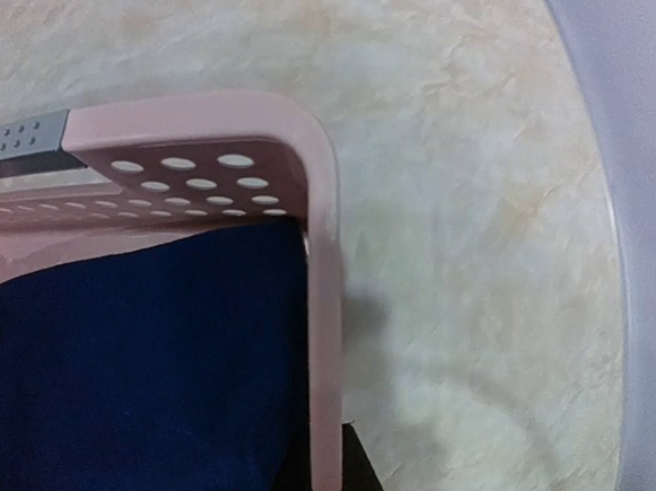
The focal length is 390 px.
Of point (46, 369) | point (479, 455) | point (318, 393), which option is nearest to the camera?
point (318, 393)

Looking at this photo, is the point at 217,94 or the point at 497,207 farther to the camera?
the point at 497,207

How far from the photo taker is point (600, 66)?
0.277 m

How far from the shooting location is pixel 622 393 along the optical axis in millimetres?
217

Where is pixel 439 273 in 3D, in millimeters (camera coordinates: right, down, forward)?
(60, 15, 202)

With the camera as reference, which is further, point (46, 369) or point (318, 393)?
point (46, 369)

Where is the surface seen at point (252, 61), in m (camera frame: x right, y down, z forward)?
(-0.043, -0.105, 0.199)

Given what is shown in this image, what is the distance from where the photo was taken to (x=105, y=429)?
13.5 centimetres

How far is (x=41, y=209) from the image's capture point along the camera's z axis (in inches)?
4.80

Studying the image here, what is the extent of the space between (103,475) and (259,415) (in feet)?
0.266

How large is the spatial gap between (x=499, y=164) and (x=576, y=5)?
258 millimetres

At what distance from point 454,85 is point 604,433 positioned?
271mm

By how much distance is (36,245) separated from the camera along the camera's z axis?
0.494 feet

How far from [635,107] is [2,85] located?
479mm

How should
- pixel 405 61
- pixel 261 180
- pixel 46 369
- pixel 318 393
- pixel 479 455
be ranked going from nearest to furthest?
1. pixel 318 393
2. pixel 261 180
3. pixel 46 369
4. pixel 479 455
5. pixel 405 61

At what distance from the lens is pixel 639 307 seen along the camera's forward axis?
0.224m

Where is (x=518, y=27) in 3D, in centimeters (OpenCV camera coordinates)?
(14.9, -16.8, 24.0)

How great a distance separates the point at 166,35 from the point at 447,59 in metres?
0.177

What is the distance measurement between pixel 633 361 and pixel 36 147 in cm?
35.6

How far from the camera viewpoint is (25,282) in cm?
14.0

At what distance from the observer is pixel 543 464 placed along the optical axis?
0.199 meters

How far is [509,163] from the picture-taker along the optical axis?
0.219m
